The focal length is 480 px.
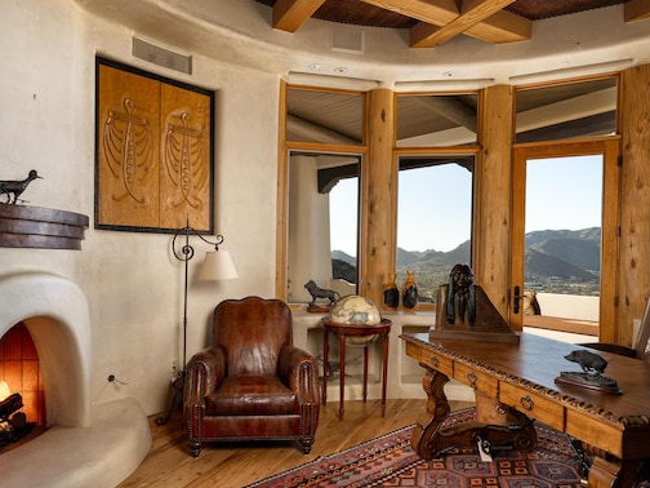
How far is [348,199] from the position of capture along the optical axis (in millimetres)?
4952

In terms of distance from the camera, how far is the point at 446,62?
180 inches

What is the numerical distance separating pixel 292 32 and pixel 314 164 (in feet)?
4.16

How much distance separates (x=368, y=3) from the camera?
391 cm

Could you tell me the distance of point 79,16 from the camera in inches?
124

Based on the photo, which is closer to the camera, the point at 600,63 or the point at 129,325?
the point at 129,325

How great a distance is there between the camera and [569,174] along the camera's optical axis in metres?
4.65

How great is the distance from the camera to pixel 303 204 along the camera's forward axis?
15.9 ft

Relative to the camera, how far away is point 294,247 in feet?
15.8

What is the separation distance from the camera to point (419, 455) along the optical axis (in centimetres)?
329

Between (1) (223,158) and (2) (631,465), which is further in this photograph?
(1) (223,158)

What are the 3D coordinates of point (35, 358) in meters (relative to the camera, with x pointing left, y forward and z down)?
(1.85, 2.93, 0.73)

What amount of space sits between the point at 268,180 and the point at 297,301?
1.26m

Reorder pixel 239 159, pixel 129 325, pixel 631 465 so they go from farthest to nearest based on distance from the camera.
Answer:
pixel 239 159 → pixel 129 325 → pixel 631 465

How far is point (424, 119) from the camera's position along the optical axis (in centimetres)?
498

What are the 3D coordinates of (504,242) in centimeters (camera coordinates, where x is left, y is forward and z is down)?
(-174, 478, -2)

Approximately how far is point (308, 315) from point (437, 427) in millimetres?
1631

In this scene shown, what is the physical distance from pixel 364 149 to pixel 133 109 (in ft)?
7.47

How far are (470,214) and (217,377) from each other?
3.04m

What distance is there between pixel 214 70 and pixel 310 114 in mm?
1087

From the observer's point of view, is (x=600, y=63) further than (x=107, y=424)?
Yes

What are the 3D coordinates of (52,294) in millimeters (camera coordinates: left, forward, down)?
(1519, 2552, 284)

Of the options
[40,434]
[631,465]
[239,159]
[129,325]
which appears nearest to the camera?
[631,465]
